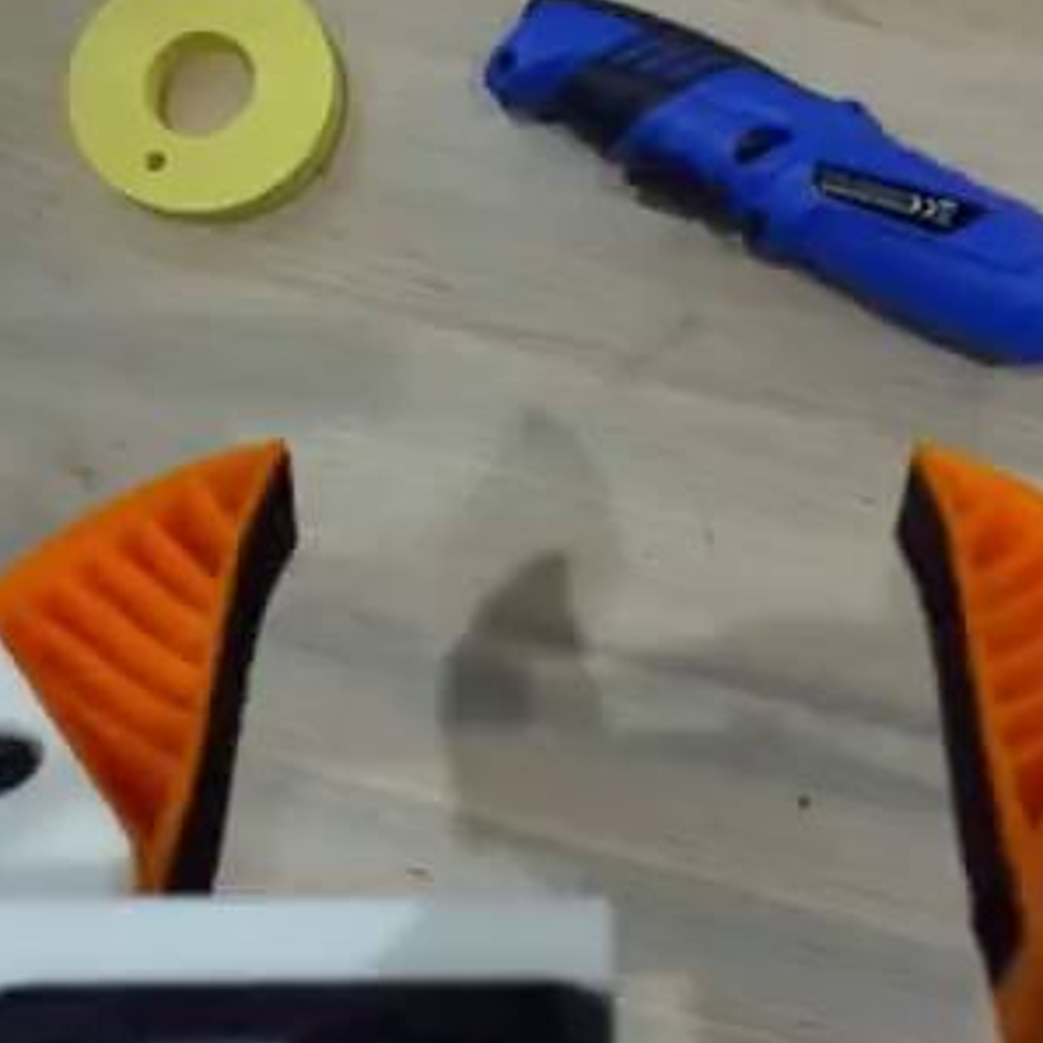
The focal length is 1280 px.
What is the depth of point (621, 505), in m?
0.413
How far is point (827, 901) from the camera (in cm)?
39.1
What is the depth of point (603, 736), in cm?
40.2
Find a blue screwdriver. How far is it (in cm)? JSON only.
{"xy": [736, 145], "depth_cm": 39.2}
